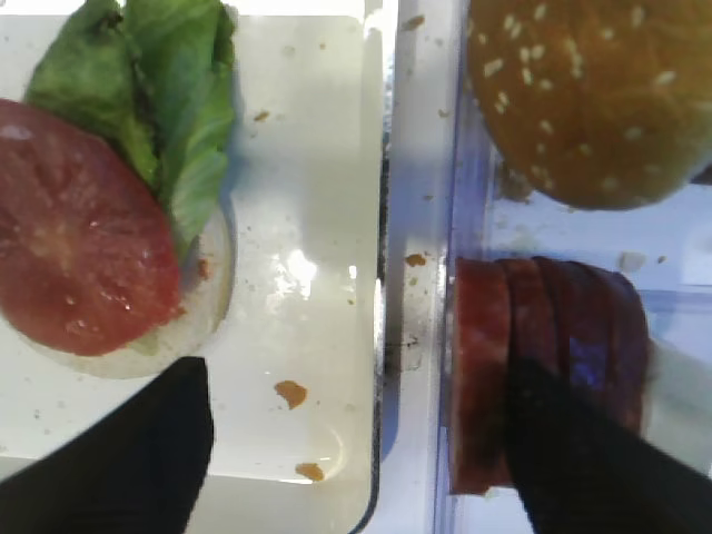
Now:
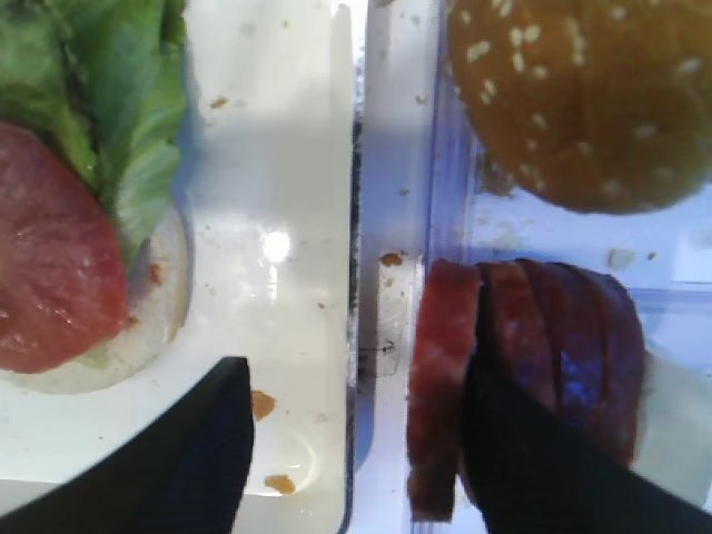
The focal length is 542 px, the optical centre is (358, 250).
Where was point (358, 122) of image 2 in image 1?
[387, 132]
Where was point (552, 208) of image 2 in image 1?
[566, 213]
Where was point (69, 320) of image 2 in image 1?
[128, 307]
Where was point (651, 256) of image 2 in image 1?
[660, 259]
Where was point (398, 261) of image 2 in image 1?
[422, 262]
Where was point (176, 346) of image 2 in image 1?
[217, 337]
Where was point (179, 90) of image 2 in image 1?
[228, 104]
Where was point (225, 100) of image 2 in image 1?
[267, 114]
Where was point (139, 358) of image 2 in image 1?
[185, 347]
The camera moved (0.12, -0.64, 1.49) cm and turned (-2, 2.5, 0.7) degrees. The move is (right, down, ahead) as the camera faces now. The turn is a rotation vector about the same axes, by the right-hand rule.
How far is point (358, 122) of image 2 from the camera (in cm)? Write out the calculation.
Match in image 1: (387, 132)
Lens distortion: small
With the camera's turn undone = (387, 132) rotated by (2, -2.5, -0.7) degrees = (362, 112)
Parallax in y = 112 - 122 = -10 px
Pixels from centre = 112 - 250 = -138 px
Depth = (focal length × move down - pixels from centre × move ahead) / parallax = (542 × (-0.64) - (-138) × 1.49) / (-10) = (-346.88 - (-205.62)) / (-10) = -141.26 / (-10) = 14.1 cm
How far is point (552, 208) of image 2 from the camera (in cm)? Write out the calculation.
Match in image 1: (566, 213)
Lens distortion: small
With the camera's turn undone = (566, 213) rotated by (2, -2.5, -0.7) degrees = (539, 192)
Parallax in y = 192 - 208 = -16 px
Pixels from centre = 192 - 250 = -58 px
Depth = (focal length × move down - pixels from centre × move ahead) / parallax = (542 × (-0.64) - (-58) × 1.49) / (-16) = (-346.88 - (-86.42)) / (-16) = -260.46 / (-16) = 16.3 cm
